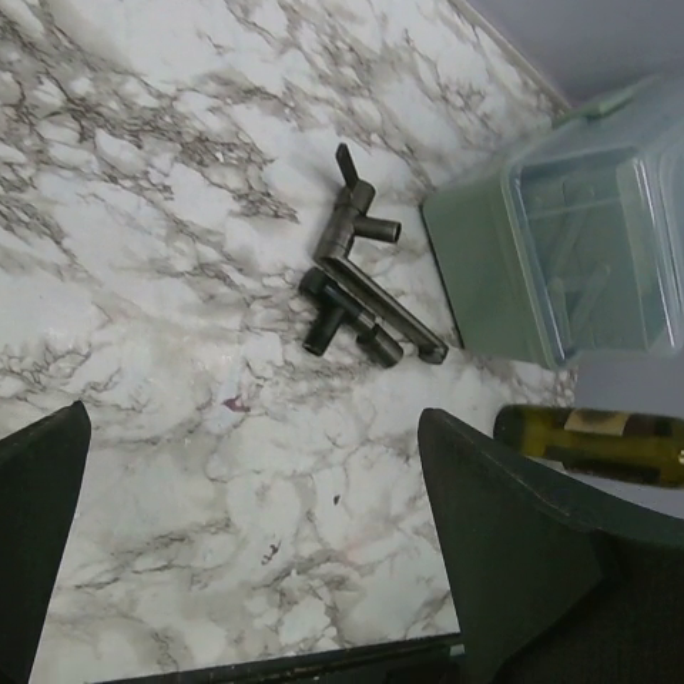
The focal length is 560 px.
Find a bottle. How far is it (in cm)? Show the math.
Location: (633, 448)
Opposite edges: (608, 476), (616, 413)
Apparent size = √((616 − 608)² + (476 − 413)²) = 64 px
Real size ≈ 7.0 cm
Depth = focal length × real size ÷ apparent size = 560 × 7.0 ÷ 64 = 61.2 cm
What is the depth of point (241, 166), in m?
0.456
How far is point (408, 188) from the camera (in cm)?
58.3
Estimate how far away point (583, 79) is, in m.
0.744
